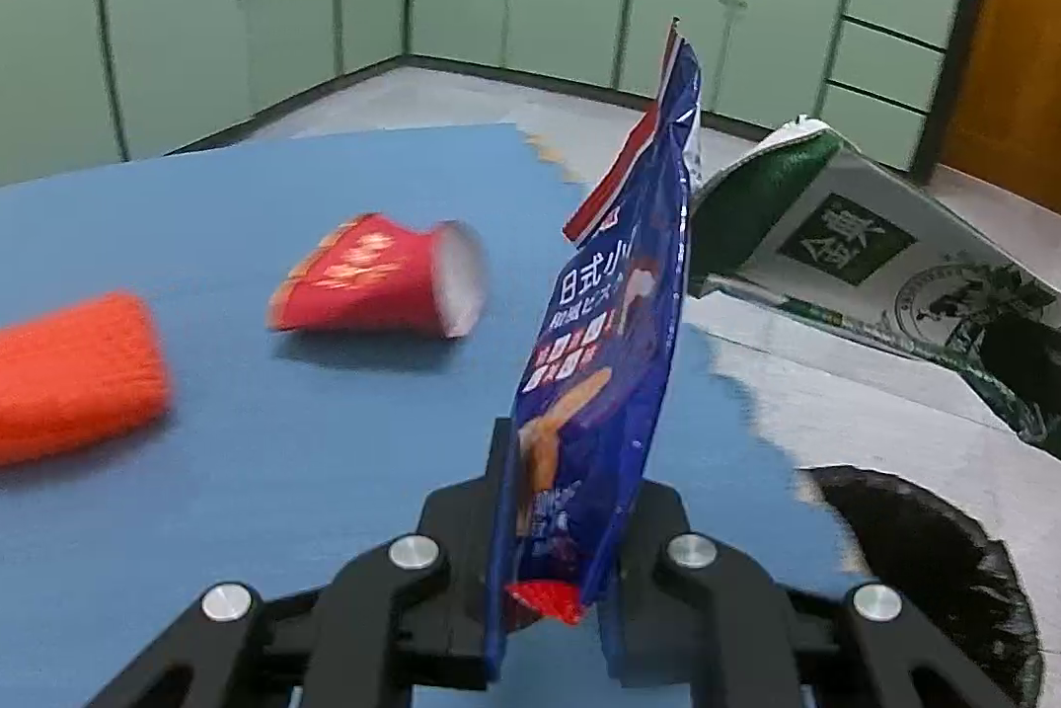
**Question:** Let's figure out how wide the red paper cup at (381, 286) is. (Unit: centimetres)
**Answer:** ~9.5 centimetres.

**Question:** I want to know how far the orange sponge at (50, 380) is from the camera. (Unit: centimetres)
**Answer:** ~17.8 centimetres.

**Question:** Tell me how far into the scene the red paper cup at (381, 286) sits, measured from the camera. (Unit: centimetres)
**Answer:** ~24.8 centimetres.

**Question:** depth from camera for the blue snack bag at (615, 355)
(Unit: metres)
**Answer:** ~0.090 metres.

